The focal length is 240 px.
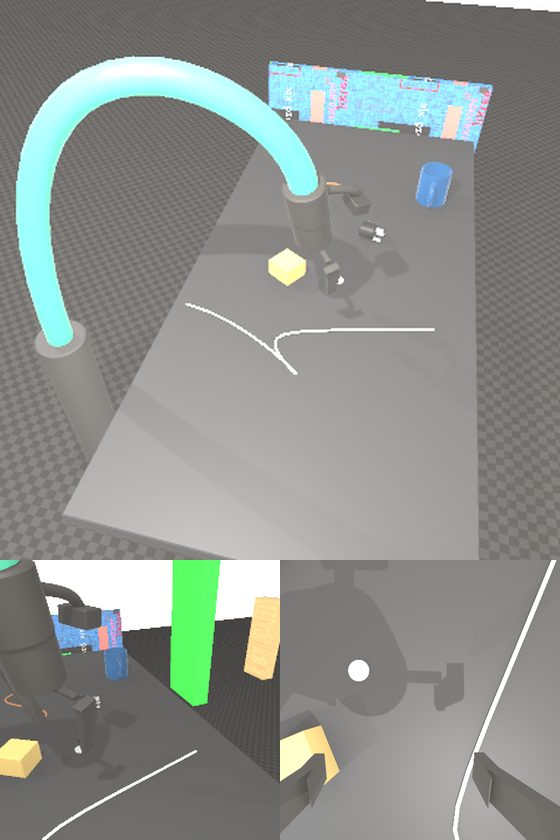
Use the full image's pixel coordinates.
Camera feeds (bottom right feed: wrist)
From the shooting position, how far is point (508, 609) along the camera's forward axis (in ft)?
0.770

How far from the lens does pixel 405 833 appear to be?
24.3 centimetres

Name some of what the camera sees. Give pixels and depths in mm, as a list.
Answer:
- block (294,755): 203 mm
- coin (358,670): 237 mm

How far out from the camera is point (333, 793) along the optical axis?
0.243m

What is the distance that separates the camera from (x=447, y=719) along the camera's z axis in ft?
0.783

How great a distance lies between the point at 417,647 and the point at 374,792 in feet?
0.502

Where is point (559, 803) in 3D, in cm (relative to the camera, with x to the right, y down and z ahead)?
(13.1, 9.8, 23.8)

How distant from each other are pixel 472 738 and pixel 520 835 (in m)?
0.104

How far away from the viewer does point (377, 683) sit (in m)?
0.239

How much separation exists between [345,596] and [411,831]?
0.812ft

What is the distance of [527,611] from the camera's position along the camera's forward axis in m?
0.234

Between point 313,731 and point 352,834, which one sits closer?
point 313,731

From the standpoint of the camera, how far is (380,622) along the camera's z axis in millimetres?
238

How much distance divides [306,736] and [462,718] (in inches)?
5.79

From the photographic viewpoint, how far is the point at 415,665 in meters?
0.238

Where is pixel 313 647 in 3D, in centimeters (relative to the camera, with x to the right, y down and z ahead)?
(-11.1, -5.4, 24.0)
